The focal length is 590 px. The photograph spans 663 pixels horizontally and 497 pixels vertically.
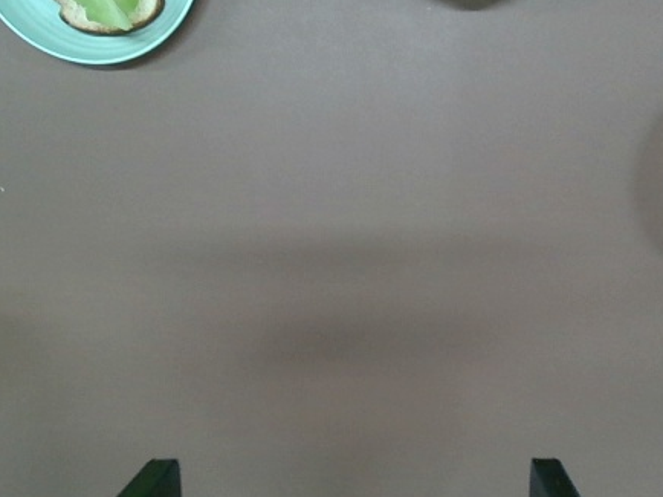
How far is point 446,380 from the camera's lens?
2.018ft

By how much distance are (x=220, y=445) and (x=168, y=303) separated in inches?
6.51

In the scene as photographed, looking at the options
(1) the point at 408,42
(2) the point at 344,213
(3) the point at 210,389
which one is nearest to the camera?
(1) the point at 408,42

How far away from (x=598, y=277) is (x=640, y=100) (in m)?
0.180

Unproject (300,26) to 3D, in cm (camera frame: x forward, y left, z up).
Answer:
(55.3, 2.8, 20.5)

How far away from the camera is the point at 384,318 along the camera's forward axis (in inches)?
23.83

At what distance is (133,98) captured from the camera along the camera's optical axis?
0.578 metres

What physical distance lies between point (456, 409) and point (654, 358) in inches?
8.60

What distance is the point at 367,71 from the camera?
556 mm

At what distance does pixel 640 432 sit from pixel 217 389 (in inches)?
18.08

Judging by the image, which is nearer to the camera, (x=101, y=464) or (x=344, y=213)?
(x=344, y=213)

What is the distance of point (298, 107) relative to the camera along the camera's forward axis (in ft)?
1.864

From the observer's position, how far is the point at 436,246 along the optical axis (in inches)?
23.07

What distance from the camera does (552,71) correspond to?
54.3 cm

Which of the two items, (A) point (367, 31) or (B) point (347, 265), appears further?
(B) point (347, 265)

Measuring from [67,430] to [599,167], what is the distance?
2.018ft

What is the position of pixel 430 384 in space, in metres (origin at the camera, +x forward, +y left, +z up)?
(0.617, -0.104, -0.143)

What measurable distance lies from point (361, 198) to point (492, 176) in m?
0.130

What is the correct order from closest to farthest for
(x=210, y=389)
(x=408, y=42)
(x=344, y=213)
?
(x=408, y=42) → (x=344, y=213) → (x=210, y=389)

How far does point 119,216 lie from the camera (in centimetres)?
60.4

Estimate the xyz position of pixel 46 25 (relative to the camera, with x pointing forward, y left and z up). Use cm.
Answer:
(56.4, 25.7, 20.3)

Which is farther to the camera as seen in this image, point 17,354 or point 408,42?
point 17,354

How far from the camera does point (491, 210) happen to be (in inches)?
22.62
